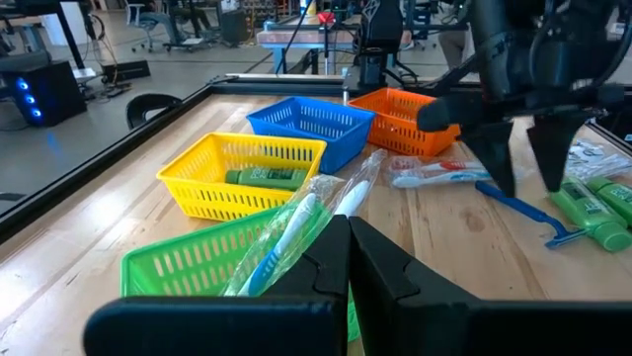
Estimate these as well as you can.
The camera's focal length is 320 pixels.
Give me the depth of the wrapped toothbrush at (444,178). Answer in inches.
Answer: approx. 15.2 in
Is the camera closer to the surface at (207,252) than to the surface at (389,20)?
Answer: yes
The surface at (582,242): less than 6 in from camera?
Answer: no
